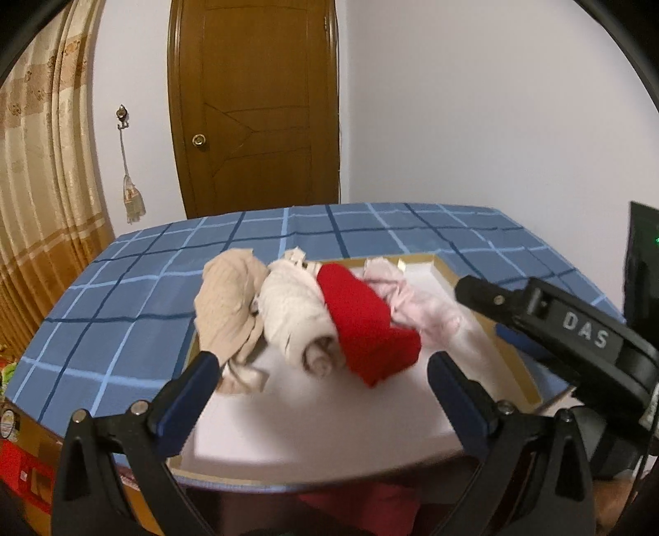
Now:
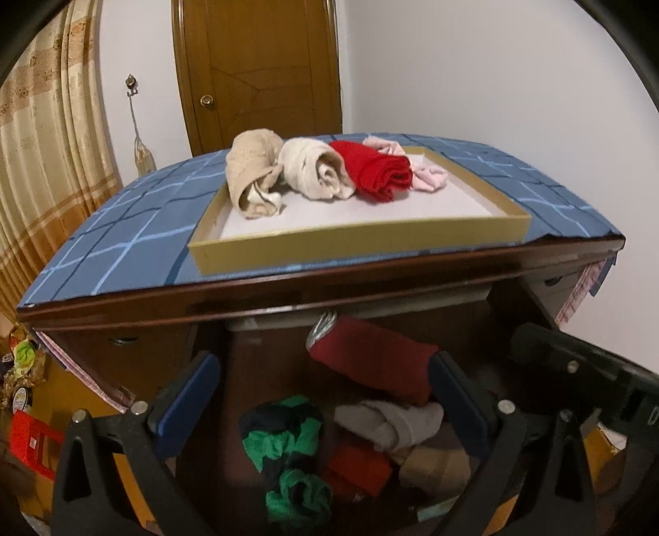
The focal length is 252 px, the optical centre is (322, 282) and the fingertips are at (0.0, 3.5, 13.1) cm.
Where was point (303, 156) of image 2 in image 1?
[288, 332]
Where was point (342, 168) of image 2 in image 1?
[334, 342]
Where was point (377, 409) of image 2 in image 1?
out of view
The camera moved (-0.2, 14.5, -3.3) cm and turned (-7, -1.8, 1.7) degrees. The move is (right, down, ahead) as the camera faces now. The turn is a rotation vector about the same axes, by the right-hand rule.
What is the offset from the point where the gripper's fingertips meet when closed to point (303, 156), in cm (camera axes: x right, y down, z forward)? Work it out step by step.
In image 1: (288, 332)
Lens distortion: too large to triangulate
Depth by eye ~ 23.3 cm
Right of the camera ~ -1.9 cm
Down from the camera ~ -12.7 cm
From the fingertips = (right, down, depth) - fingertips = (-1.9, -12.7, 23.3) - (0.0, 3.5, 13.1) = (-1.9, -16.2, 10.2) cm
Would closing now pinch that exact spot? no
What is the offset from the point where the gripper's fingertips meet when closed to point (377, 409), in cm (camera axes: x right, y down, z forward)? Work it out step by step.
In image 1: out of view, so can't triangulate
Depth by eye ~ 21.2 cm
Right of the camera ~ 5.2 cm
Down from the camera ~ 12.0 cm
From the fingertips = (right, down, depth) - fingertips = (5.2, 12.0, 21.2) - (0.0, 3.5, 13.1) = (5.2, 8.5, 8.1) cm
Would closing now pinch that exact spot? no
